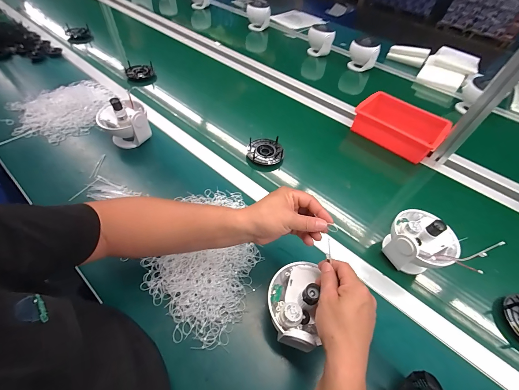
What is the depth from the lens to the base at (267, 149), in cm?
67.7
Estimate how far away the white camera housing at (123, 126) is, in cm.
63.8
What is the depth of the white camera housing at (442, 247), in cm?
46.7
